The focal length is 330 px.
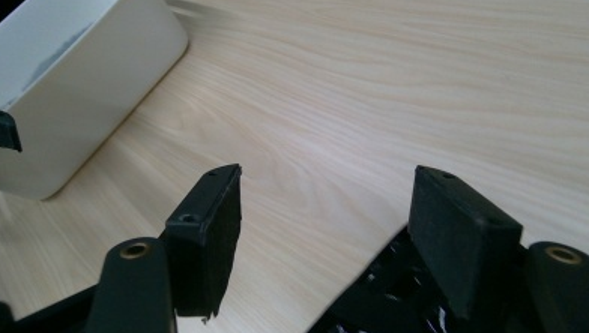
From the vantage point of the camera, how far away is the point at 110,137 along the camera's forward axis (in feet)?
1.223

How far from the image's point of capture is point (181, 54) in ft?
1.283

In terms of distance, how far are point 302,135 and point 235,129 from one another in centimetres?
7.1

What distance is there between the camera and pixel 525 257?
0.227 feet

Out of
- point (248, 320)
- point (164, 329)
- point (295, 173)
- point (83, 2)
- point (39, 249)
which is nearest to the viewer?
point (164, 329)

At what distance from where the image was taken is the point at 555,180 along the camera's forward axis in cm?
19.1

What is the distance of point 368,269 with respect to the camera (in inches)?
7.94

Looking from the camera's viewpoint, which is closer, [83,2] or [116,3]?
[116,3]

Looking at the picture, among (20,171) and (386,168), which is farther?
(20,171)

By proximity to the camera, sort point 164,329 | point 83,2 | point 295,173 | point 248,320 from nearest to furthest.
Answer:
point 164,329 < point 248,320 < point 295,173 < point 83,2

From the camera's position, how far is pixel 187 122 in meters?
0.337

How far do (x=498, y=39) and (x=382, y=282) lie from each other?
8.12 inches

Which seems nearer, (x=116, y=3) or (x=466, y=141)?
(x=466, y=141)

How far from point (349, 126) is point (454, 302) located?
19.6cm

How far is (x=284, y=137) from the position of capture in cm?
28.1

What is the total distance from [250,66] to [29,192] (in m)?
0.260

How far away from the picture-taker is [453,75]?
0.820ft

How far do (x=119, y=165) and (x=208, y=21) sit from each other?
0.212 metres

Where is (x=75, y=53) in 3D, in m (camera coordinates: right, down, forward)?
(-0.202, -0.105, 0.299)

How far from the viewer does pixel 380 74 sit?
0.904 ft

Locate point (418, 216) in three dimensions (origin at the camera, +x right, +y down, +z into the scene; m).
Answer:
(0.036, 0.015, 0.096)

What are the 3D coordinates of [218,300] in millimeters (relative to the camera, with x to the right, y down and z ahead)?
(-18, 32, 77)

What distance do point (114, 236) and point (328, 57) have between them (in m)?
0.258
